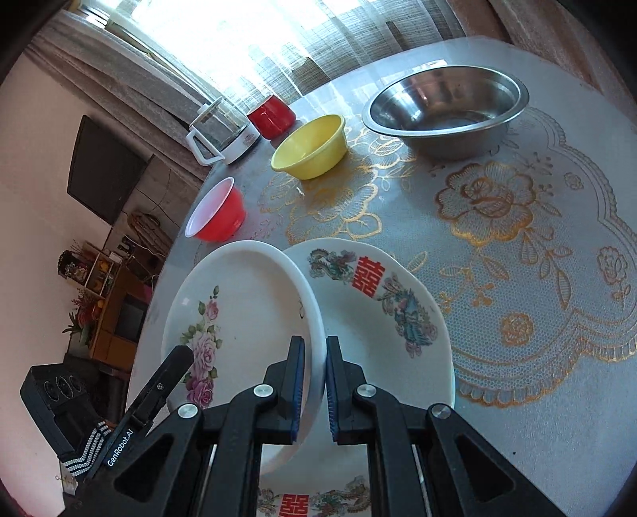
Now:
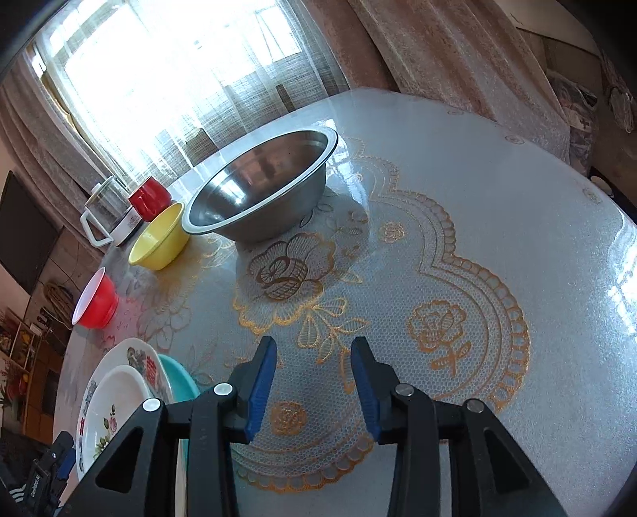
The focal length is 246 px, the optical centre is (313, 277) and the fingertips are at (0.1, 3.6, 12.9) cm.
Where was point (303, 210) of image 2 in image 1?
[494, 141]
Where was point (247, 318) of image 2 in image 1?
[461, 229]
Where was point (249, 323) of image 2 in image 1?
[465, 235]
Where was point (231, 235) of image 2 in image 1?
[421, 149]
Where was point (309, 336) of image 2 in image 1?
[529, 254]
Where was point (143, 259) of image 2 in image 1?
[296, 165]
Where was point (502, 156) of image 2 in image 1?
out of view
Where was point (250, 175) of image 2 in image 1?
[426, 94]
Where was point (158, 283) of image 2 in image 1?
[311, 192]
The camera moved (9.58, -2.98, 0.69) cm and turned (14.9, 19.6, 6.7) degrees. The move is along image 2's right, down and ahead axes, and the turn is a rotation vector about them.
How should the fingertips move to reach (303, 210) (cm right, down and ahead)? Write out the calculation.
Match in image 1: (494, 141)
Lens distortion: too large to triangulate
Estimated depth ≈ 20.3 cm
Right of the camera ≈ -0.9 cm
Down from the camera ≈ -5.7 cm
From the fingertips = (right, down, depth) − fingertips = (-0.9, -5.7, 20.3) − (0.1, 3.6, 12.9) = (-1.0, -9.3, 7.4) cm
Between the fingers? no
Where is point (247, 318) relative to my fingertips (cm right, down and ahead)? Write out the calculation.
Match in image 1: (461, 229)
Lens distortion: too large to triangulate
Estimated depth ≈ 17.5 cm
Right of the camera ≈ -4.9 cm
Down from the camera ≈ 3.0 cm
From the fingertips = (right, down, depth) − fingertips = (-4.9, 3.0, 17.5) − (0.1, 3.6, 12.9) = (-5.0, -0.6, 4.6) cm
Between the fingers? no
